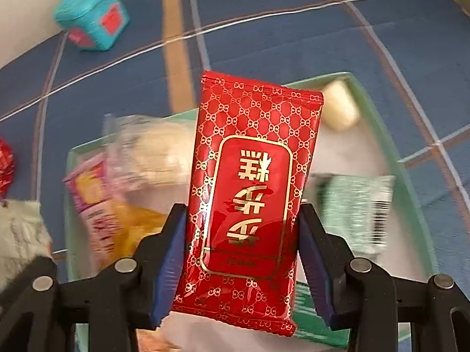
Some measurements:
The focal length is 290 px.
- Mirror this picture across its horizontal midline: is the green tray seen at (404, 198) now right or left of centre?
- right
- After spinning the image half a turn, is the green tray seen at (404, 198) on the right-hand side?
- no
